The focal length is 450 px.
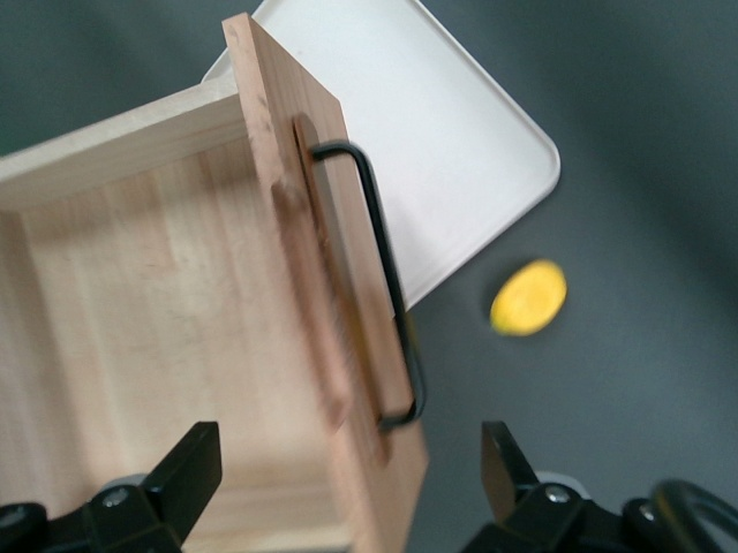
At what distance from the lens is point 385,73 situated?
1.605 ft

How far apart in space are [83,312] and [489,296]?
38.3cm

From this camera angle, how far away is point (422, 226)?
497 millimetres

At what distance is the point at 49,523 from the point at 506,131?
18.43 inches

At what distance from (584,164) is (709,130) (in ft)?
0.365

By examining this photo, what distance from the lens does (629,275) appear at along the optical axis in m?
0.445

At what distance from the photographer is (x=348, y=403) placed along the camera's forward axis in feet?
0.608

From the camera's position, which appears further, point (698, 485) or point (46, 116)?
point (46, 116)

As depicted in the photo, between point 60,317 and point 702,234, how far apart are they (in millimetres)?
582

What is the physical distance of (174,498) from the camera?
11.0 centimetres

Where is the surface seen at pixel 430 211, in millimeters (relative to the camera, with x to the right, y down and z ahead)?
(62, -73, 492)

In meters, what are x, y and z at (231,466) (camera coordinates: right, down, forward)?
(-0.108, 0.142, 0.332)

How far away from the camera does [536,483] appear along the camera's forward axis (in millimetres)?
103

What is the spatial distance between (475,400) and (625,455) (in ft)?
0.533

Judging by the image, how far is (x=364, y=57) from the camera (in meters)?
0.494

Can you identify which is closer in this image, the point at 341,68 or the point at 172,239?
the point at 172,239

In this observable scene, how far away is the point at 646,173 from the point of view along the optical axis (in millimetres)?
432

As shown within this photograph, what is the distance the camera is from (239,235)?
31.3cm

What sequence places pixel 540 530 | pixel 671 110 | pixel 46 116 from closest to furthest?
pixel 540 530 < pixel 671 110 < pixel 46 116

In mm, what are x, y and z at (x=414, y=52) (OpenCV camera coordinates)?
(43, -244, 479)

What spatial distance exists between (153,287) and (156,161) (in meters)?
0.095

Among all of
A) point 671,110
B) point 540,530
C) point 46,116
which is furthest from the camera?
point 46,116
